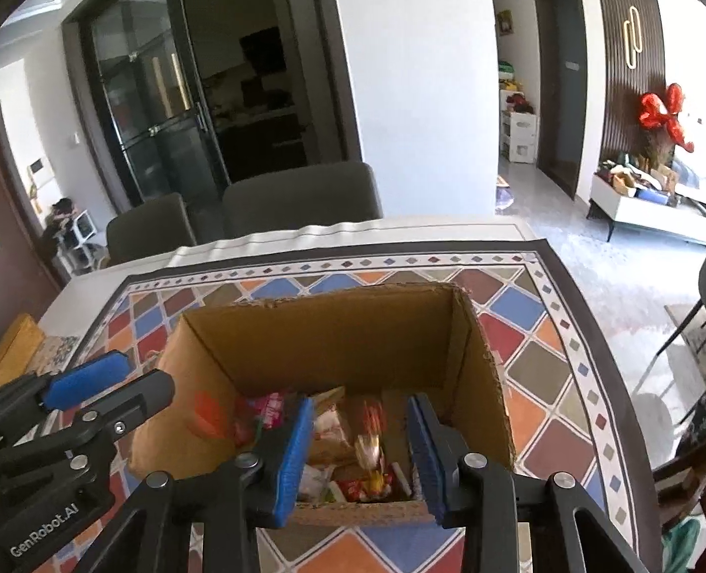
Q: Give me the depth of point (242, 203). (Unit: mm)
A: Roughly 675 millimetres from the viewpoint.
Q: Looking at this photo, what's the depth of point (219, 98), in mm?
A: 2918 millimetres or so.
Q: Estimate how far from the lens point (288, 213) is. (Unit: mm)
A: Depth: 670 millimetres.
Q: distance camera point (248, 205)
(Unit: mm)
A: Depth: 675 millimetres.
Q: Between point (177, 263) and point (403, 388), which is further from where the shot was taken?
A: Point (177, 263), by depth.
